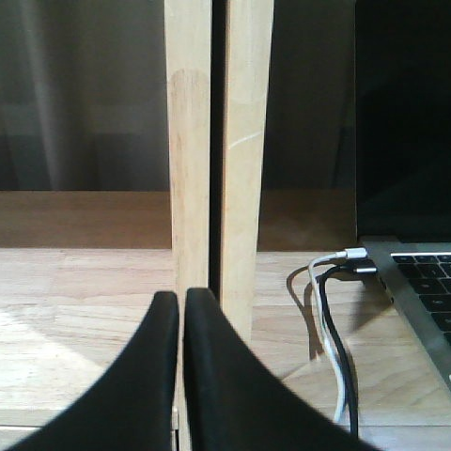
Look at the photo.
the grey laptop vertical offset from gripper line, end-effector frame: 4.8 centimetres up
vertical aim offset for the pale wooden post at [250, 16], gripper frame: 7.4 centimetres up
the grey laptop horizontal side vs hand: Right
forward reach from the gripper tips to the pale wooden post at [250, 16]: 9.4 centimetres
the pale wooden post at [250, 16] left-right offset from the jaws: 2.8 centimetres right
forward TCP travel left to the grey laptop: 32.0 centimetres
